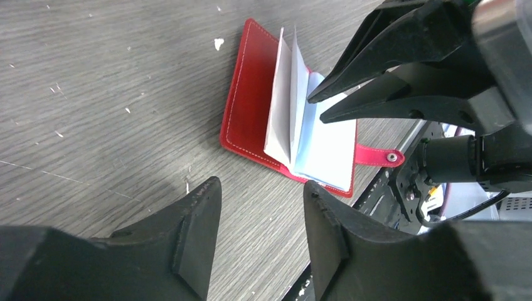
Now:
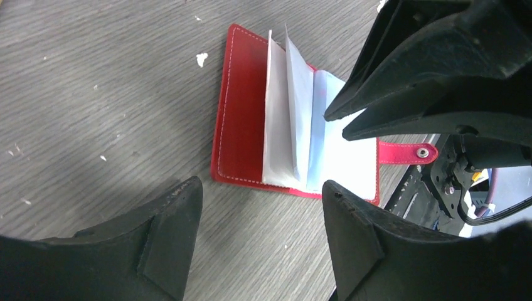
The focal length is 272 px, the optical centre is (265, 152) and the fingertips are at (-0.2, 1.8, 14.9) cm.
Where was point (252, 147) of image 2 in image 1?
[255, 124]
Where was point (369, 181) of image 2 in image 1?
[345, 176]
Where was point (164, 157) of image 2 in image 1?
[178, 120]
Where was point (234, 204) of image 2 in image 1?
[232, 172]
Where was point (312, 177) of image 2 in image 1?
[300, 161]
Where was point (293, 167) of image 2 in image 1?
[287, 150]
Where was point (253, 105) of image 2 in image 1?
[260, 90]
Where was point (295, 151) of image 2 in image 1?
[291, 136]
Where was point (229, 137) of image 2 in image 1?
[238, 112]
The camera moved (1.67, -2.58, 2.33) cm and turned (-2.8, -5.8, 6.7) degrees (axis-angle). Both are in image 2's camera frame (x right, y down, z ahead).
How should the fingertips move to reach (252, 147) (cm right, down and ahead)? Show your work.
Same point in image 1: (255, 124)
Lens distortion: small
Without the rotation = (255, 124) rotated by (2.8, 5.8, -6.7) degrees = (279, 110)
Shift in y = 110 − 147 = -37 px
Pixels from centre = 110 − 152 = -42 px
Depth = (focal length × move down − pixels from centre × move ahead) / shift = (272 × (-2.58) − (-42) × 2.33) / (-37) = (-701.76 − (-97.86)) / (-37) = -603.9 / (-37) = 16.3 cm
Right of the camera = (x − centre x) × depth / focal length = (252 − 265) × 16.3 / 272 = -0.8 cm
Down from the camera = (y − centre y) × depth / focal length = (147 − 152) × 16.3 / 272 = -0.3 cm
Offset = (right, down, depth) − fingertips = (-0.8, -0.3, 16.3) − (-0.2, 1.8, 14.9) = (-0.6, -2.1, 1.4) cm
Between the fingers? no
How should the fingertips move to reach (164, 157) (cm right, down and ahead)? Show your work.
Same point in image 1: (178, 120)
Lens distortion: small
Without the rotation = (178, 120) rotated by (2.8, 5.8, -6.7) degrees = (203, 116)
Shift in y = 116 − 157 = -41 px
Pixels from centre = 116 − 152 = -36 px
Depth = (focal length × move down − pixels from centre × move ahead) / shift = (272 × (-2.58) − (-36) × 2.33) / (-41) = (-701.76 − (-83.88)) / (-41) = -617.88 / (-41) = 15.1 cm
Right of the camera = (x − centre x) × depth / focal length = (164 − 265) × 15.1 / 272 = -5.6 cm
Down from the camera = (y − centre y) × depth / focal length = (157 − 152) × 15.1 / 272 = 0.3 cm
Offset = (right, down, depth) − fingertips = (-5.6, 0.3, 15.1) − (-0.2, 1.8, 14.9) = (-5.4, -1.5, 0.2) cm
Between the fingers? no
